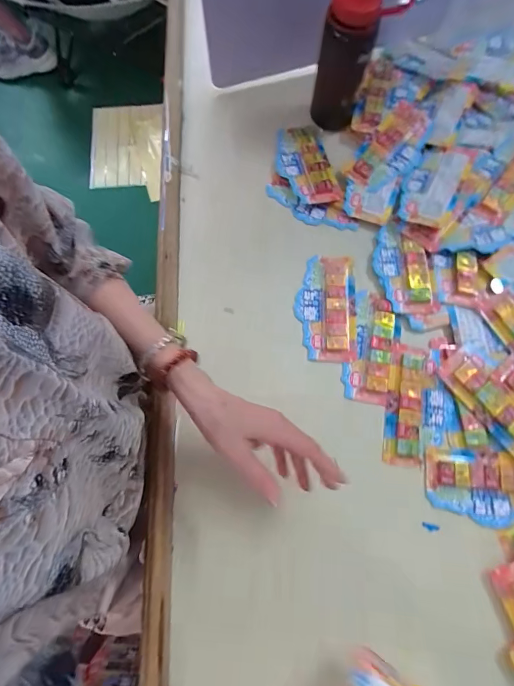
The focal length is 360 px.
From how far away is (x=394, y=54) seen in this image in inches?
22.84

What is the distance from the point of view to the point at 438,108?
516mm

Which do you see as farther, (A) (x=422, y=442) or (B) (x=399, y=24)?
(B) (x=399, y=24)

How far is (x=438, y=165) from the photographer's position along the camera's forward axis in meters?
0.484

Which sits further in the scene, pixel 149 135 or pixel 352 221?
pixel 149 135

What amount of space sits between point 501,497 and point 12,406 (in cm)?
48.7

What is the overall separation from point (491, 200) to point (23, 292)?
0.550 m

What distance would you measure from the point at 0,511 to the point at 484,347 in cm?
49.3

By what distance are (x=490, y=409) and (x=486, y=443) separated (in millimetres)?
40

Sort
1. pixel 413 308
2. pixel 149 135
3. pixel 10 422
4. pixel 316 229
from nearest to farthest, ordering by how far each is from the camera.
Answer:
pixel 10 422, pixel 413 308, pixel 316 229, pixel 149 135

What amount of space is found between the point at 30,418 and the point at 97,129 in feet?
5.033

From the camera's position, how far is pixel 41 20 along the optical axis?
1212mm

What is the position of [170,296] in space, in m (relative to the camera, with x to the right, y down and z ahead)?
(-0.110, -0.062, 0.471)

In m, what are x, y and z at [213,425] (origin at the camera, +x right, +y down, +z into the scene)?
(-0.038, 0.072, 0.330)

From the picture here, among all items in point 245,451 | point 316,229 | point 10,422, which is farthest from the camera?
point 316,229

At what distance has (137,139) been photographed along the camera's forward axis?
1.357m

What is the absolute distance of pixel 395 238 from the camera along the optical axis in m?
0.481

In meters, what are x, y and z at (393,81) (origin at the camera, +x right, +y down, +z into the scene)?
(0.204, -0.391, 0.517)

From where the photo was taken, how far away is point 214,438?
32.9 cm

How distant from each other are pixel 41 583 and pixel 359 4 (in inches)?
22.95

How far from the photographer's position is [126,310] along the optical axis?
1.177 ft

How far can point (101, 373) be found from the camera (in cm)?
30.7

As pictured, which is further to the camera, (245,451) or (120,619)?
(120,619)
